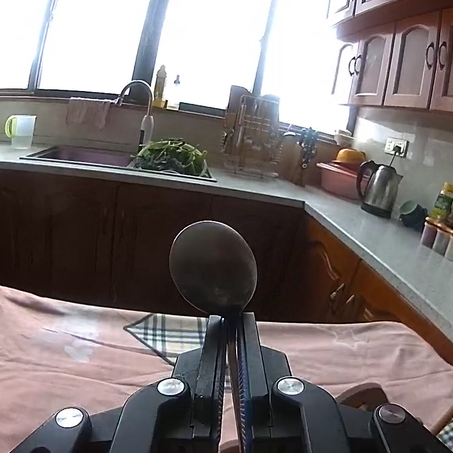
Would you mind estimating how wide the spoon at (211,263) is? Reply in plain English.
Best guess: 3.6 centimetres.

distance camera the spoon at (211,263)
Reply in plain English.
Estimated at 12.4 centimetres.

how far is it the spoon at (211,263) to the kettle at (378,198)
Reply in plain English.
137.8 centimetres

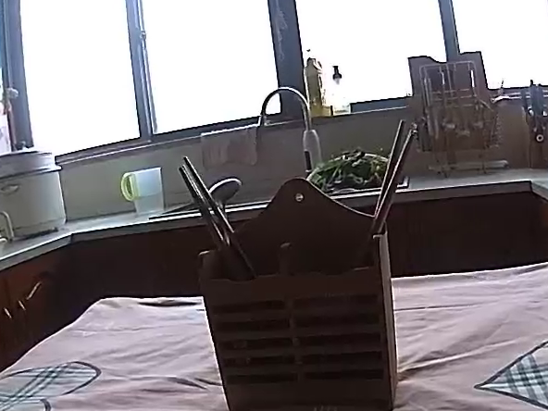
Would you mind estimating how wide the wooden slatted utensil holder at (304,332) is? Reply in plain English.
Best guess: 14.9 centimetres.

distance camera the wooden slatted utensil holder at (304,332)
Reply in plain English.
Estimated at 44.4 centimetres.

